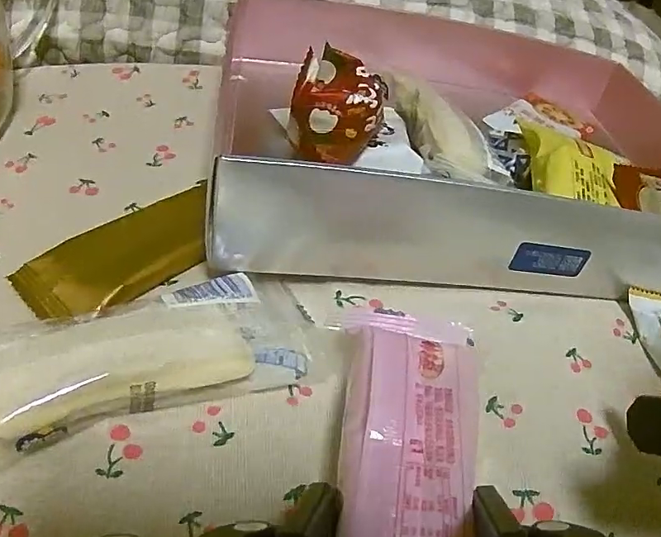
What's the distance between pixel (0, 174) and pixel (621, 190)?
[A] 46.2 centimeters
[B] 28.3 centimeters

[B]

Compared with pixel (621, 190), is pixel (336, 360) closer to the camera?
[A] Yes
[B] No

[A]

Is it pixel (450, 198) or pixel (0, 174) that's closer to the camera?
[A] pixel (450, 198)
[B] pixel (0, 174)

[A]

Is it the case that pixel (65, 128) is closer to the camera than pixel (543, 81)?
[A] Yes
[B] No

[A]

Pixel (506, 77) — depth?
[A] 6.8 centimeters
[B] 21.2 centimeters
[C] 12.0 centimeters
[D] 37.5 centimeters

[D]

What's the length of the vector from pixel (450, 198) to pixel (336, 360)?
[A] 3.2 centimeters
[B] 13.5 centimeters
[C] 6.6 centimeters

[C]

